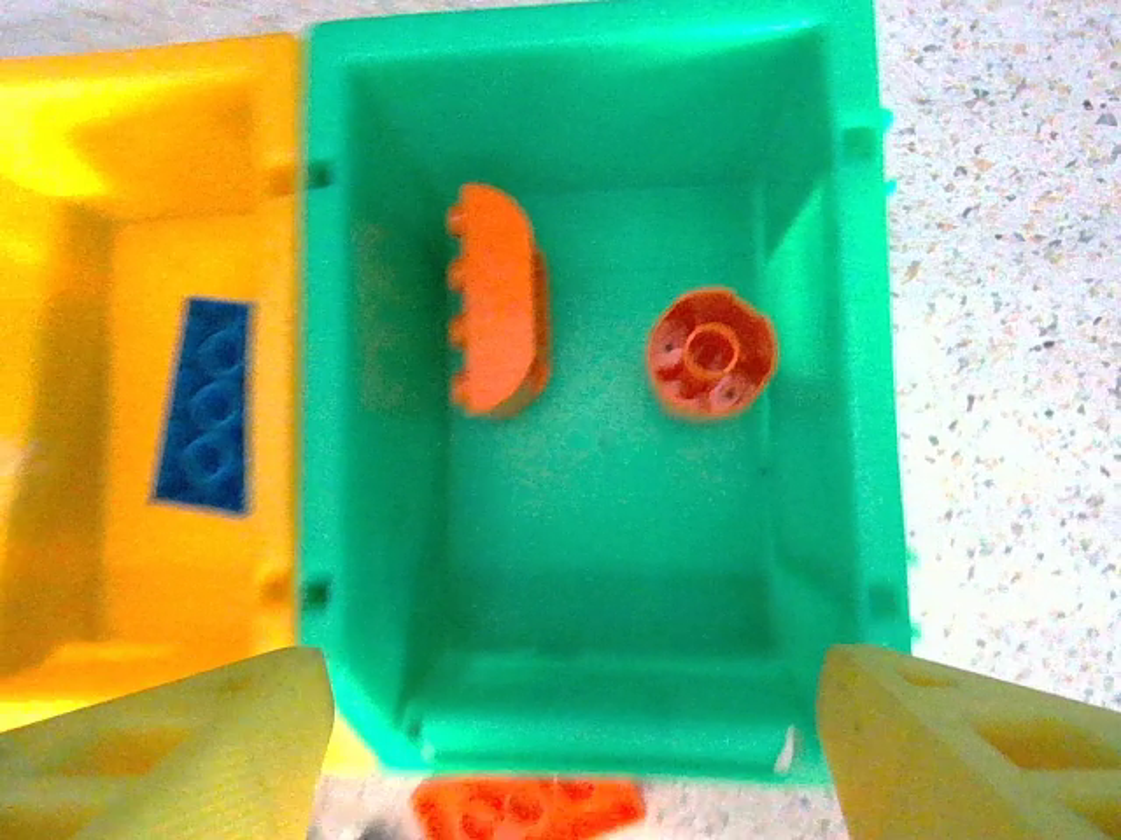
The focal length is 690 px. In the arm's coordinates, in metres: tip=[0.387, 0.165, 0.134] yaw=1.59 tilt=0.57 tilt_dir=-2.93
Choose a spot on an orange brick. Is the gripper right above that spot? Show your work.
Orange brick: at (528, 811)
Going straight down, the gripper lands at: (618, 580)
Offset right in the image: about -0.028 m
Offset up in the image: about -0.067 m
Image right, in the arm's axes = (cos(yaw), sin(yaw)) = (cos(1.59), sin(1.59)) = (-0.019, 1.000)
Image up, in the arm's axes = (-sin(yaw), cos(yaw)) = (-1.000, -0.019)
Move = offset right * image right + offset up * image up = -0.028 * (-0.019, 1.000) + (-0.067) * (-1.000, -0.019) = (0.068, -0.027) m
Goal = tip + move = (0.387, 0.165) + (0.068, -0.027) = (0.455, 0.138) m
Length of the move = sqrt(0.068^2 + (-0.027)^2) = 0.073 m
Lined up (within 0.02 m)? 0.073 >= 0.02, so no
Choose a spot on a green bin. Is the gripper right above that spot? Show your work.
Green bin: at (596, 527)
Going straight down, the gripper lands at: (618, 580)
Offset right in the image: about -0.007 m
Offset up in the image: about 0.016 m
Image right, in the arm's axes = (cos(yaw), sin(yaw)) = (cos(1.59), sin(1.59)) = (-0.019, 1.000)
Image up, in the arm's axes = (-sin(yaw), cos(yaw)) = (-1.000, -0.019)
Move = offset right * image right + offset up * image up = -0.007 * (-0.019, 1.000) + 0.016 * (-1.000, -0.019) = (-0.016, -0.007) m
Goal = tip + move = (0.387, 0.165) + (-0.016, -0.007) = (0.371, 0.158) m
Length of the move = sqrt((-0.016)^2 + (-0.007)^2) = 0.017 m
Lined up (within 0.02 m)? 0.017 < 0.02, so yes
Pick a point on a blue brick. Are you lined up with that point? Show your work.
Blue brick: at (202, 403)
Going straight down, the gripper lands at: (618, 580)
Offset right in the image: about -0.123 m
Offset up in the image: about 0.054 m
Image right, in the arm's axes = (cos(yaw), sin(yaw)) = (cos(1.59), sin(1.59)) = (-0.019, 1.000)
Image up, in the arm's axes = (-sin(yaw), cos(yaw)) = (-1.000, -0.019)
Move = offset right * image right + offset up * image up = -0.123 * (-0.019, 1.000) + 0.054 * (-1.000, -0.019) = (-0.052, -0.124) m
Goal = tip + move = (0.387, 0.165) + (-0.052, -0.124) = (0.335, 0.041) m
Length of the move = sqrt((-0.052)^2 + (-0.124)^2) = 0.134 m
Lined up (within 0.02 m)? 0.134 >= 0.02, so no
